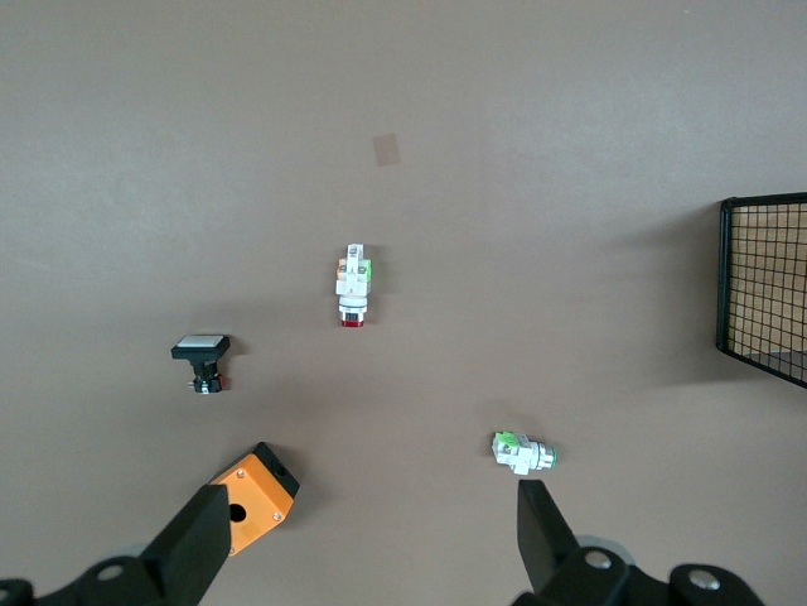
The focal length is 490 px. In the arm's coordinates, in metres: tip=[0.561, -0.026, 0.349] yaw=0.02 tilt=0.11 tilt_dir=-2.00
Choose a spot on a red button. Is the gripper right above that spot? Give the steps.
Red button: pixel (352, 287)
Going straight down, the gripper lands at: (413, 304)
Gap right in the picture ≈ -0.058 m
Gap up in the picture ≈ 0.025 m
Picture right, in the arm's axes = (cos(yaw), sin(yaw)) = (cos(0.02), sin(0.02)) = (1.000, 0.020)
Picture up, in the arm's axes = (-sin(yaw), cos(yaw)) = (-0.020, 1.000)
Move = gap right · picture right + gap up · picture up = -0.058 · (1.000, 0.020) + 0.025 · (-0.020, 1.000) = (-0.059, 0.024) m
Goal = tip + move = (0.561, -0.026) + (-0.059, 0.024) = (0.502, -0.002) m
Length of the move = √((-0.059)² + 0.024²) = 0.064 m
Lined up (within 0.02 m)? 0.064 ≥ 0.02, so no
